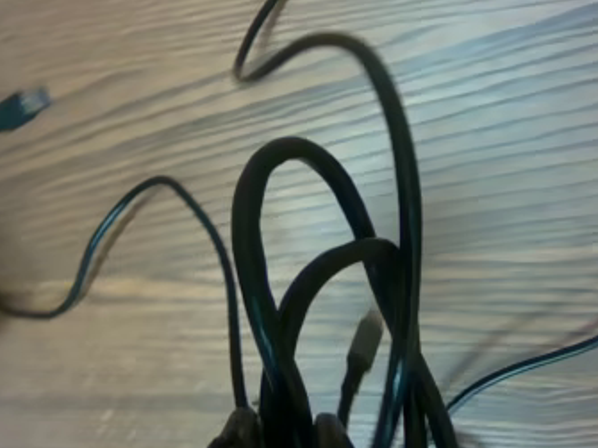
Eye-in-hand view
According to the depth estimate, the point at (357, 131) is 31 cm from the camera.
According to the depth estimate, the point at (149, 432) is 35 cm from the camera.
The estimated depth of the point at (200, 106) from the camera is 33 cm.
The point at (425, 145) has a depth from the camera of 30 cm.
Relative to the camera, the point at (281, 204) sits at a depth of 32 cm.
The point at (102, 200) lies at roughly 34 cm from the camera.
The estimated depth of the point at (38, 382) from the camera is 36 cm.
